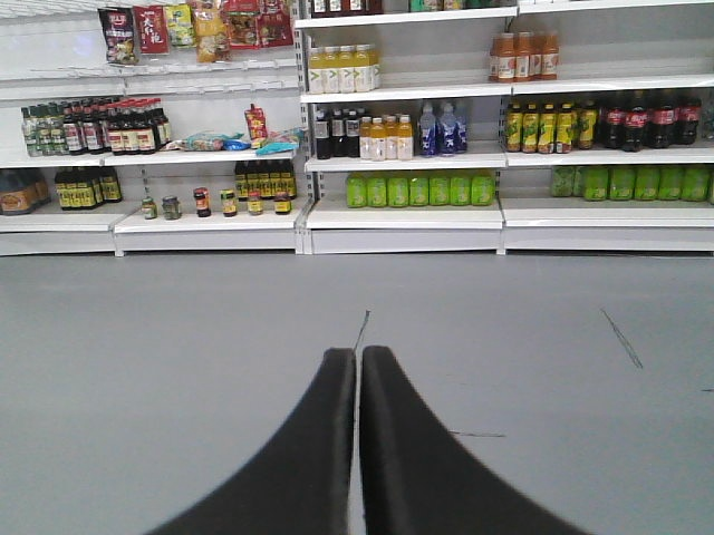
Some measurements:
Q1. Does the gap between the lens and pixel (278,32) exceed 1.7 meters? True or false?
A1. True.

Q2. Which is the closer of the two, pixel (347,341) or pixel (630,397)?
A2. Pixel (630,397) is closer to the camera.

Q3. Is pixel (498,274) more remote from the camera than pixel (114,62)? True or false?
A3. False.

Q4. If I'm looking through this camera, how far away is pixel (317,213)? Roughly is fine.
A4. It's roughly 2.6 meters from the lens.

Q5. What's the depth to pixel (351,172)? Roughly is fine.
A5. Roughly 2.7 meters.

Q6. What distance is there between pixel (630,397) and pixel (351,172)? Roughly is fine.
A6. 1.6 meters

